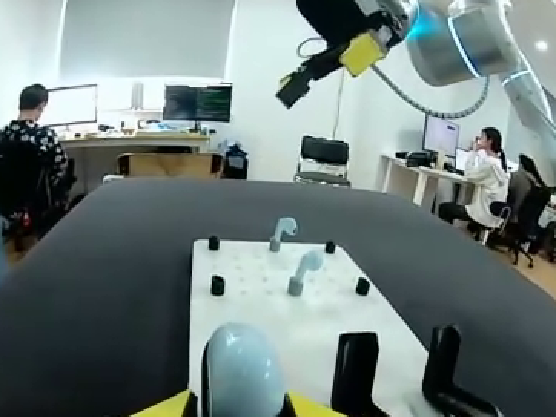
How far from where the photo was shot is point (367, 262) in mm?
343

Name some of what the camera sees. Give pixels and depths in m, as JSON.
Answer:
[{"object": "pale blue earbud case", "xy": [238, 390], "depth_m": 0.083}]

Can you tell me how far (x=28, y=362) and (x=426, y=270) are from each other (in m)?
0.391

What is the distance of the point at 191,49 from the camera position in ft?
8.064

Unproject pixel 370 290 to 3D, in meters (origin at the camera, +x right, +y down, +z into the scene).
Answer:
(0.083, 0.069, 0.270)

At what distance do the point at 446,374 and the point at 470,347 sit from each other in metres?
0.093

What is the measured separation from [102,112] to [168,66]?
675 millimetres

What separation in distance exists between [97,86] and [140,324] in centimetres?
271.5

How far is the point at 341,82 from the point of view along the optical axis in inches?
111.79

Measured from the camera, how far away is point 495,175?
2097 mm

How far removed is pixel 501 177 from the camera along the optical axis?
2083 millimetres

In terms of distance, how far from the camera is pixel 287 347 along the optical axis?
185 mm

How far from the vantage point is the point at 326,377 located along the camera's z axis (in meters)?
0.162

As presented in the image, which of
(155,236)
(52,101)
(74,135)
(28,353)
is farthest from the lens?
(52,101)

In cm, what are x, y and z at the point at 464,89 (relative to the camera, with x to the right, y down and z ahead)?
(198.7, -135.4, 288.2)

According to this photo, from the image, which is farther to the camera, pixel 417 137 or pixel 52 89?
pixel 417 137

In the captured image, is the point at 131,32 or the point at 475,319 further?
the point at 131,32

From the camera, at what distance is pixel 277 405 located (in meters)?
0.086
